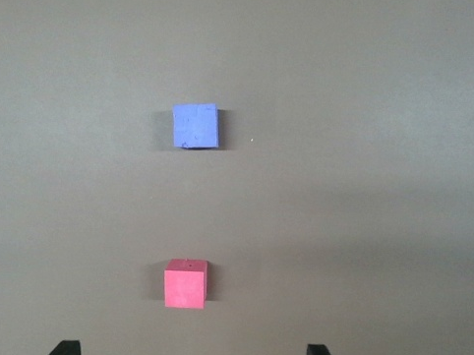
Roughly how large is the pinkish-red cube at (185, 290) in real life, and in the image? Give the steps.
Actual span ≈ 7.9 cm
Opposite edges: (185, 259), (185, 308)
Apparent span = 308 - 259 = 49 px
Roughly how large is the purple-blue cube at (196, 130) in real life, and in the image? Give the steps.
Actual span ≈ 6.2 cm
Opposite edges: (196, 103), (196, 148)
Apparent span = 148 - 103 = 45 px
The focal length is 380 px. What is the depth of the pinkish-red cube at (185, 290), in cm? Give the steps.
Distance from the camera = focal length × actual span / apparent span = 380 × 7.9 / 49 = 61.3 cm
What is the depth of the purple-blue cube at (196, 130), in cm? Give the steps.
Distance from the camera = focal length × actual span / apparent span = 380 × 6.2 / 45 = 52.4 cm
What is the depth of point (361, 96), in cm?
57.4
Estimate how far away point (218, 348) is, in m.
0.658
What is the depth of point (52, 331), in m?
0.668
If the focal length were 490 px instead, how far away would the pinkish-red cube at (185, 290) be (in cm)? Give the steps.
Distance from the camera = focal length × actual span / apparent span = 490 × 7.9 / 49 = 79.0 cm
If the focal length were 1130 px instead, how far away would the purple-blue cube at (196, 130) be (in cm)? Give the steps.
Distance from the camera = focal length × actual span / apparent span = 1130 × 6.2 / 45 = 155.7 cm
